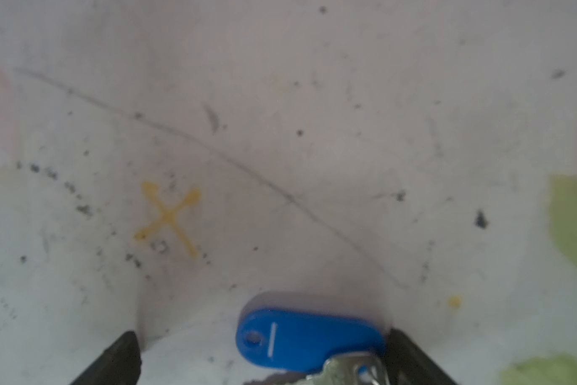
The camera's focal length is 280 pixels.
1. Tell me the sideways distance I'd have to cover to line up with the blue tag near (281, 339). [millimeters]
Right: 8 mm.
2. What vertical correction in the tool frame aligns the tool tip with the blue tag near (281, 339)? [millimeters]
Up: 2 mm.
